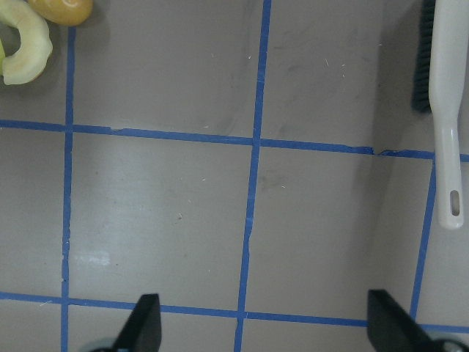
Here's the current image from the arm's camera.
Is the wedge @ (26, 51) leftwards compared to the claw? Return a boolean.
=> true
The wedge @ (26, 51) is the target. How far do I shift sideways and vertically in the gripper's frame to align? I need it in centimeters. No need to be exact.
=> You'd move 26 cm left and 18 cm up.
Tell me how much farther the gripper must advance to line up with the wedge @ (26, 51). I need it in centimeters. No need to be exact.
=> Looks like 26 cm.
